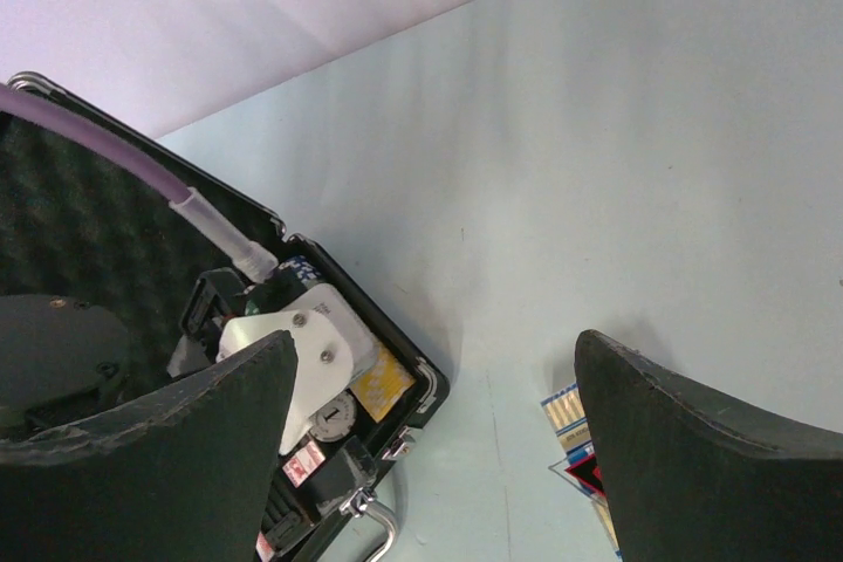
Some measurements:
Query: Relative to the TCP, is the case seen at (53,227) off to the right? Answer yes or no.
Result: No.
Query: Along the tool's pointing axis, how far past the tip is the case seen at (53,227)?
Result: 179 millimetres more.
